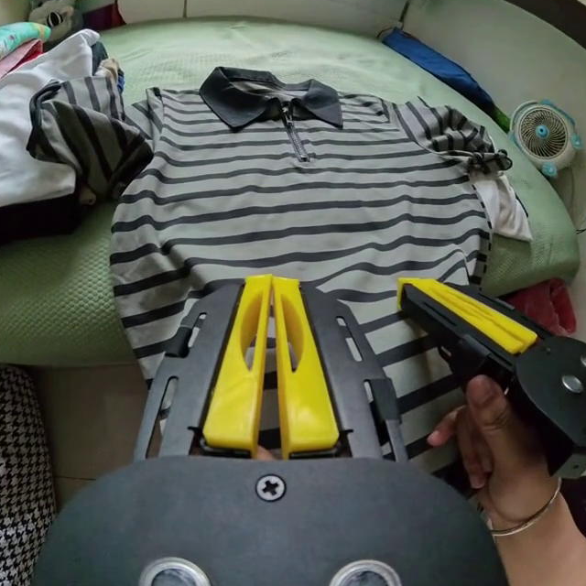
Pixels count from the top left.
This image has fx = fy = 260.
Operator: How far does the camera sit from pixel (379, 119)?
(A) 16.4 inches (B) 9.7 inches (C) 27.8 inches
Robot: (A)
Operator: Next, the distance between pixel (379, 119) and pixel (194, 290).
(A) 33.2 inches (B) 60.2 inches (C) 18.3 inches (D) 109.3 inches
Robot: (C)
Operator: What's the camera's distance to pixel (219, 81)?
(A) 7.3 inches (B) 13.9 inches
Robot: (B)
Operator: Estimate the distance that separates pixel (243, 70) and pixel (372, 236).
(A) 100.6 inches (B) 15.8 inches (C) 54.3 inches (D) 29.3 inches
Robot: (B)
